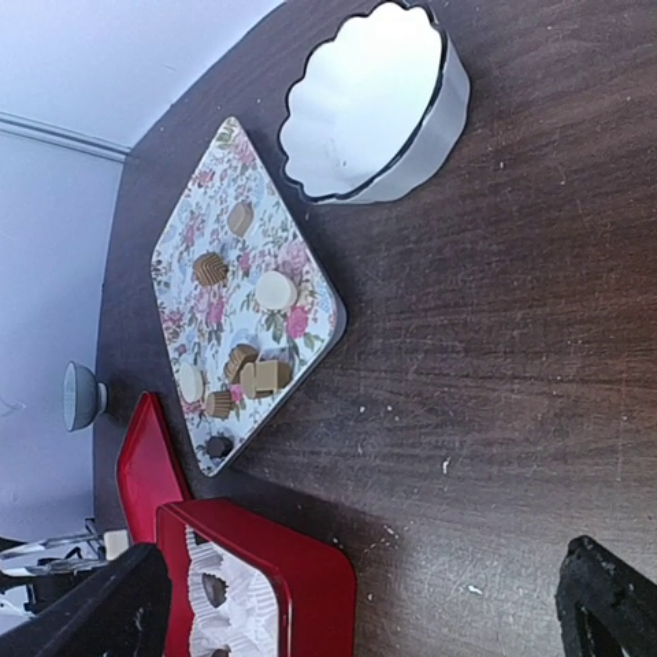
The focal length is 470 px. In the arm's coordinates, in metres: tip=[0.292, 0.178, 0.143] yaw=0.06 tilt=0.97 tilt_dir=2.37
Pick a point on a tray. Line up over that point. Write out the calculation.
Tray: pixel (204, 320)
Spot straight below the gripper: (571, 493)
Error right in the image ≈ -0.323 m
Error up in the image ≈ 0.140 m
Image right, in the arm's axes = (cos(yaw), sin(yaw)) = (cos(0.06), sin(0.06)) = (0.998, 0.060)
Image up, in the arm's axes = (-sin(yaw), cos(yaw)) = (-0.060, 0.998)
Move = error right × image right + error up × image up = -0.323 × (0.998, 0.060) + 0.140 × (-0.060, 0.998) = (-0.331, 0.120) m
Target = tip + move = (0.292, 0.178) + (-0.331, 0.120) = (-0.039, 0.298) m
Length of the move = √((-0.331)² + 0.120²) = 0.352 m
Lined up already (within 0.02 m)? 0.352 ≥ 0.02, so no
